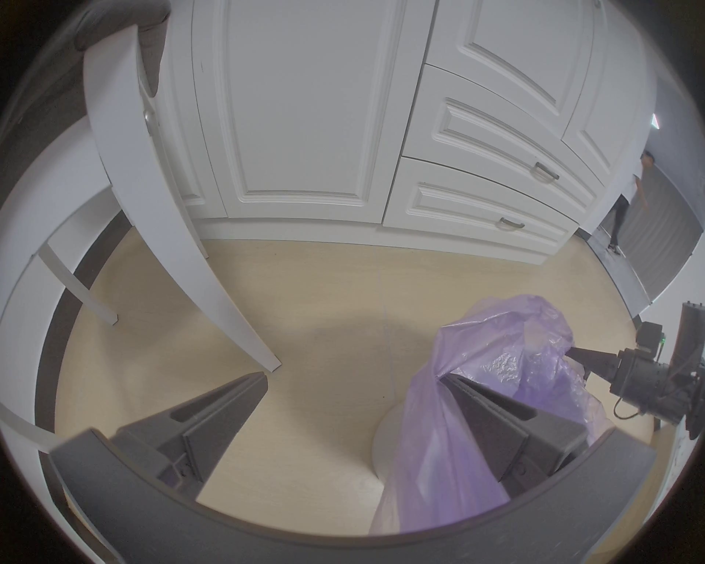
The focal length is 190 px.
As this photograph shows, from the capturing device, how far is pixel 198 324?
0.34 m

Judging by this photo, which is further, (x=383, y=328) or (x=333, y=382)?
(x=383, y=328)

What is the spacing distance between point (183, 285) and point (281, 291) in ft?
1.06

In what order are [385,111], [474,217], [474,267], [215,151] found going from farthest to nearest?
1. [474,267]
2. [474,217]
3. [215,151]
4. [385,111]

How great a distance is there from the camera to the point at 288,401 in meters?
0.29

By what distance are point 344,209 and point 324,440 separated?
1.548 feet

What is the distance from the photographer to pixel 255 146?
0.30m

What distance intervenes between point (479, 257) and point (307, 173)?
1.986ft

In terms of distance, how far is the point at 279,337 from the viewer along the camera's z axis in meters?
0.36

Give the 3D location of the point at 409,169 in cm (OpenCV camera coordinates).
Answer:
(12.2, -23.8, 35.4)

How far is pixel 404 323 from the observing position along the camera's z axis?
411 mm

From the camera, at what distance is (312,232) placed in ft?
1.65

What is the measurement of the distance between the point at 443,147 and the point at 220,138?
444mm

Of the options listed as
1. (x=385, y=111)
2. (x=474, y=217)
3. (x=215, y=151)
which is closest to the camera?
(x=385, y=111)

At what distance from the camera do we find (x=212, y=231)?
466 millimetres

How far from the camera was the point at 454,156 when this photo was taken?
32.3 centimetres

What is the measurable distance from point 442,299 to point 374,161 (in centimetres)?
36.5

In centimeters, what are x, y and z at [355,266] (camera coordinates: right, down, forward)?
(1.0, -4.4, 49.5)

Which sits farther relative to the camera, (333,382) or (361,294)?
(361,294)

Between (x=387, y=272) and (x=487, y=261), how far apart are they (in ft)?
1.31

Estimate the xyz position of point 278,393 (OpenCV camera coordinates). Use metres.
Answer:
(-0.130, 0.197, 0.296)

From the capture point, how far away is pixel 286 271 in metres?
0.46

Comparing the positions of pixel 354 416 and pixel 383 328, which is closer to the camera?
pixel 354 416
